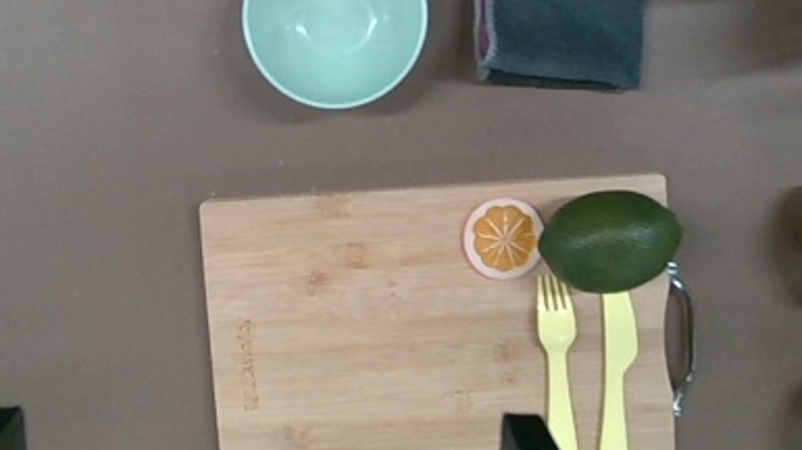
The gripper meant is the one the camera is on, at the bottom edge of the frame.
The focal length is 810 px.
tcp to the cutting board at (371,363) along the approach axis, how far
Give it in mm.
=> 401 millimetres.
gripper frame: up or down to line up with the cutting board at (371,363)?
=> Down.
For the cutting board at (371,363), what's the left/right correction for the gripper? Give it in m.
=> Right 0.049 metres.
